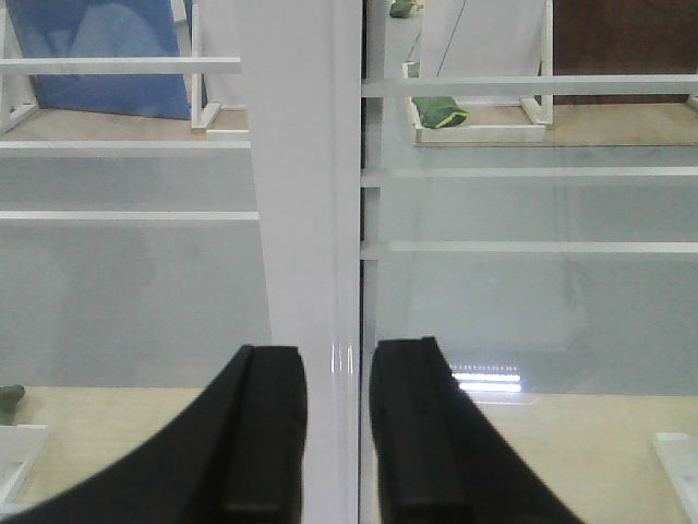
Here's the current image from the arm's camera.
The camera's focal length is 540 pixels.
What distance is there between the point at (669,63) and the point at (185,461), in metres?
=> 0.402 metres
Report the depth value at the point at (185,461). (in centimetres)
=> 7.4 centimetres
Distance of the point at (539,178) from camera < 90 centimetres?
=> Yes
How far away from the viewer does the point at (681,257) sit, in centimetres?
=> 44.4 centimetres
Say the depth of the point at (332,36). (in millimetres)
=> 350 millimetres
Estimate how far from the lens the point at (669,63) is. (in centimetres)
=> 36.0 centimetres
